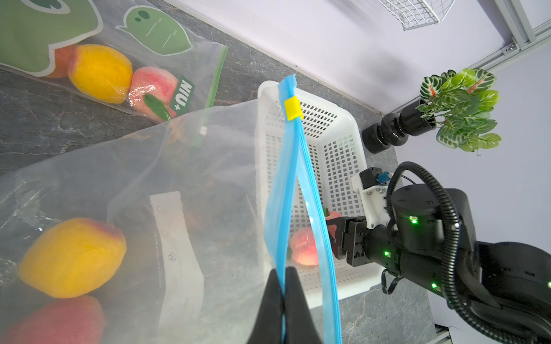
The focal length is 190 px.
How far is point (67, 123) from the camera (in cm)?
27.2
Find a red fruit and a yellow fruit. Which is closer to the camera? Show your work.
Red fruit: pixel (64, 53), depth ≈ 24.0 cm
Yellow fruit: pixel (73, 258), depth ≈ 19.3 cm
Depths: 19.3 < 24.0
Closer: yellow fruit
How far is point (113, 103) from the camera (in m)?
0.285
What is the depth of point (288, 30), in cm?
52.1
